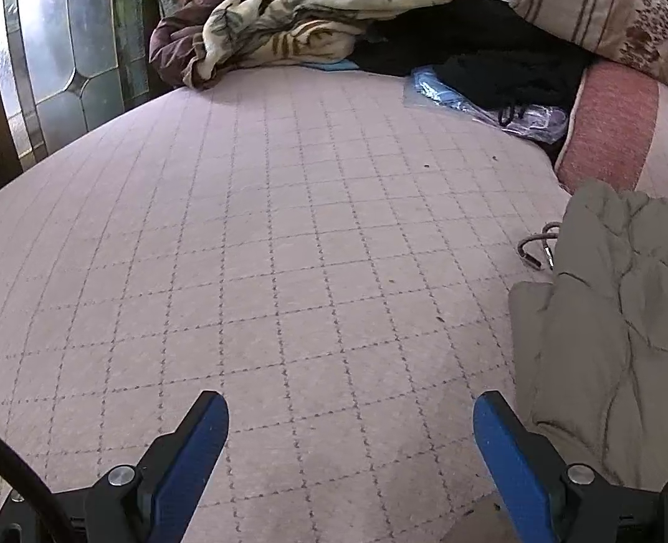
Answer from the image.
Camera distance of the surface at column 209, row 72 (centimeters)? about 45.3 cm
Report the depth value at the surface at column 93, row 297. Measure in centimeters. about 22.9 cm
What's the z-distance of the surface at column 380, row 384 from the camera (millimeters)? about 208 mm
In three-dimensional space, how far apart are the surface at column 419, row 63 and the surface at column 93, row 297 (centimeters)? about 55.3 cm
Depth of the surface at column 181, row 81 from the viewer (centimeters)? about 48.1 cm
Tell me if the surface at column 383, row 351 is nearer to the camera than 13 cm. no
